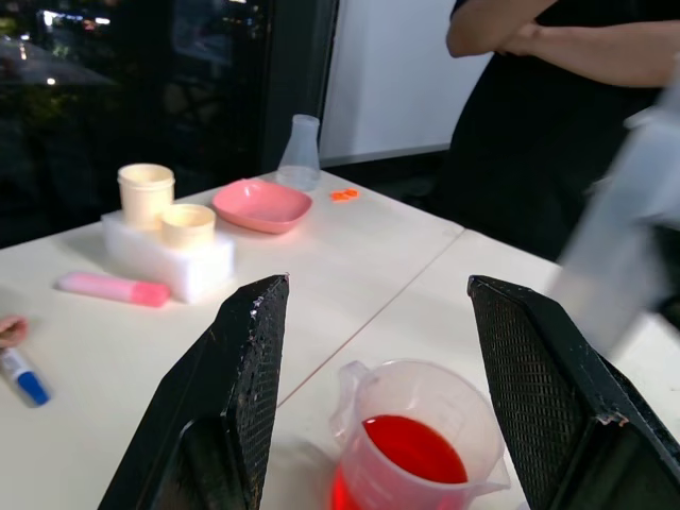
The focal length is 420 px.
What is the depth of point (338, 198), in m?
0.801
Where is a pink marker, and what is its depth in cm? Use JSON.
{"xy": [112, 289], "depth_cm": 44.4}
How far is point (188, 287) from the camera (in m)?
0.456
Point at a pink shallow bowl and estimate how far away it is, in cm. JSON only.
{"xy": [259, 205], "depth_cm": 69.2}
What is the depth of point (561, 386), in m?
0.063
